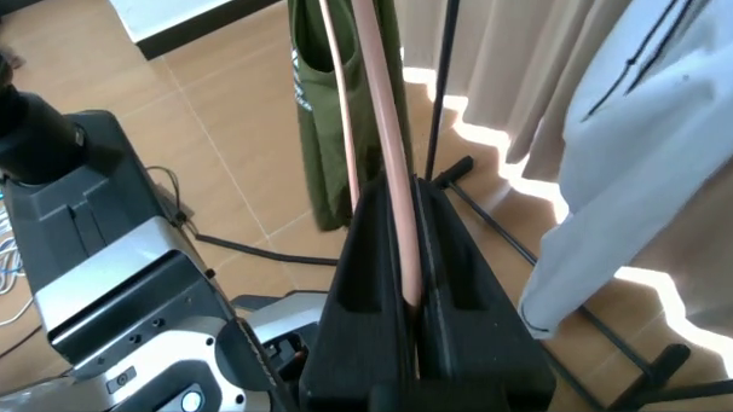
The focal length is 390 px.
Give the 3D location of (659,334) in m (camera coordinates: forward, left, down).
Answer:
(0.916, -0.695, 0.304)

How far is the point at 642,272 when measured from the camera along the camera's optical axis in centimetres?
96.4

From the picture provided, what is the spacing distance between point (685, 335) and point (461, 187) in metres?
0.65

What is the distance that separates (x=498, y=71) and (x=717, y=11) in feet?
2.43

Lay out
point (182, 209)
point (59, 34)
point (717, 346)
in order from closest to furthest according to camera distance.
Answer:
point (717, 346) → point (182, 209) → point (59, 34)

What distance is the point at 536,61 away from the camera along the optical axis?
87.5 centimetres

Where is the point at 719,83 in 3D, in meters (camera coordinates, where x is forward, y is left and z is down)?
(0.244, -0.223, -0.077)

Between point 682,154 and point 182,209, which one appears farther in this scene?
point 182,209

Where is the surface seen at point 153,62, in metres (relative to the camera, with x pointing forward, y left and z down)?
(1.705, 0.914, -0.618)

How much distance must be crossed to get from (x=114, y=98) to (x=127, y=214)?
1.51 meters

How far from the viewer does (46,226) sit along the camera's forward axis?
42.0 centimetres

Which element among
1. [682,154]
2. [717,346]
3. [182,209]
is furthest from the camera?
[182,209]

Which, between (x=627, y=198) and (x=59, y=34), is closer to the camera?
(x=627, y=198)

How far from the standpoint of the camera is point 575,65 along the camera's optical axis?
789 millimetres

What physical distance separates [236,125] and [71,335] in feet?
3.95

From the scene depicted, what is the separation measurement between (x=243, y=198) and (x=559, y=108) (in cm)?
95.8

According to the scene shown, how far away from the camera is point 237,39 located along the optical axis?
1.70m

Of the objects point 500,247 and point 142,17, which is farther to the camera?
point 142,17

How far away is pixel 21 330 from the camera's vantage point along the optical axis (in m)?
1.07

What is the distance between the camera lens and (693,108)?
0.27 meters

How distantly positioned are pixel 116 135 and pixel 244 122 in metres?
1.03

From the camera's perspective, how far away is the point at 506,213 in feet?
3.73

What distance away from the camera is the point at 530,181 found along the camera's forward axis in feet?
3.83
